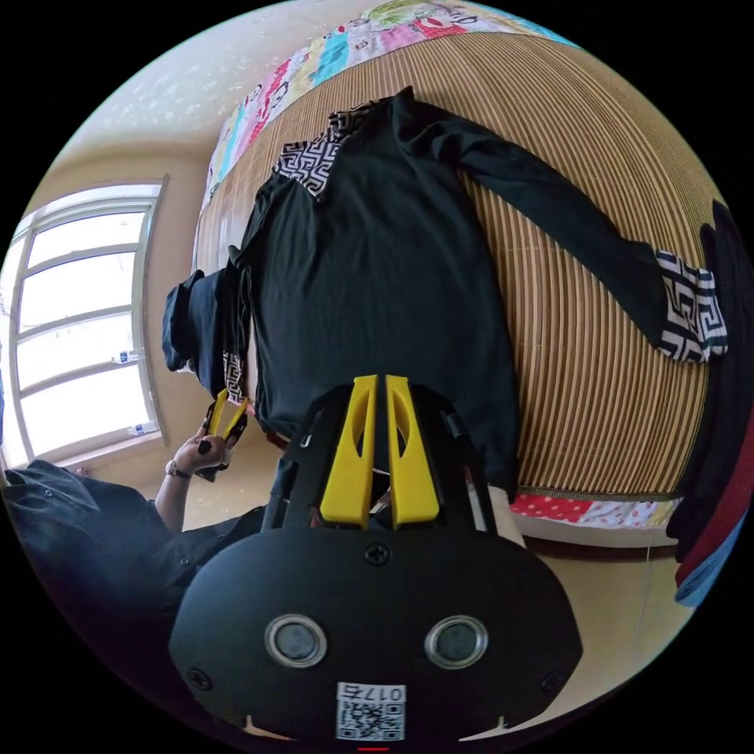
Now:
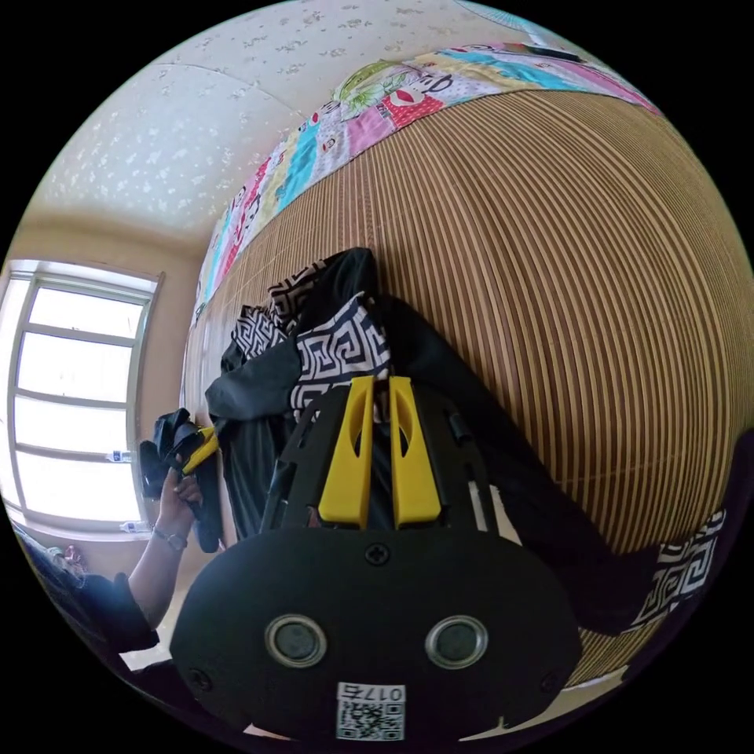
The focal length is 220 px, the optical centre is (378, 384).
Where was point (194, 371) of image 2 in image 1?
[209, 239]
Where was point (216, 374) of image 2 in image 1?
[241, 216]
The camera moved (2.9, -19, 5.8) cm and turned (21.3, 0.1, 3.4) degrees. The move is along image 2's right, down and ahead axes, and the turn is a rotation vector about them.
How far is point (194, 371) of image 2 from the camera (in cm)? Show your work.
Match in image 1: (209, 239)
Lens distortion: too large to triangulate
Depth ≈ 59.9 cm
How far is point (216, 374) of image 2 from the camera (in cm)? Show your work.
Match in image 1: (241, 216)
Lens distortion: too large to triangulate
Depth ≈ 42.7 cm
